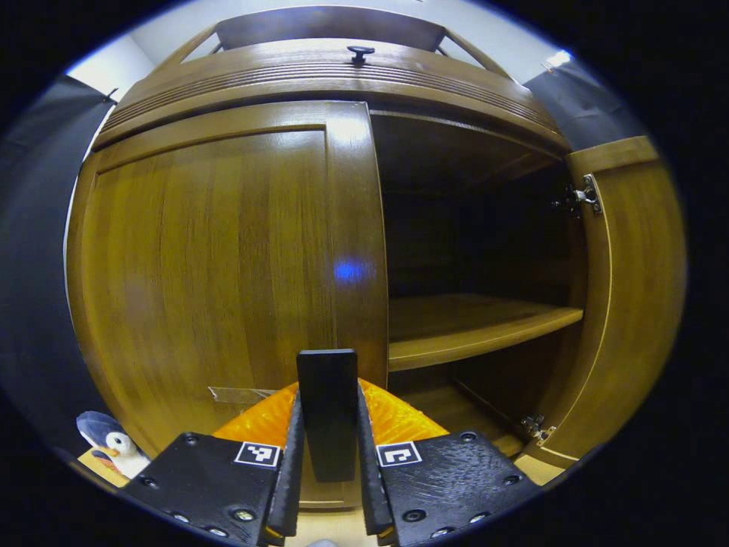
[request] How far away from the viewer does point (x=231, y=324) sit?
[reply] Maybe 12.9 centimeters.
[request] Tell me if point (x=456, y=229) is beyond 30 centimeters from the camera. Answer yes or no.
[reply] yes
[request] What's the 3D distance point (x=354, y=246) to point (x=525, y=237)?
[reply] My estimate is 30.4 centimeters.
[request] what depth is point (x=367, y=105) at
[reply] Maybe 14.1 centimeters.
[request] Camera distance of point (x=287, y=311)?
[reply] It's about 13.5 centimeters away.
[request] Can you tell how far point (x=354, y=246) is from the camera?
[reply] Around 13.7 centimeters.
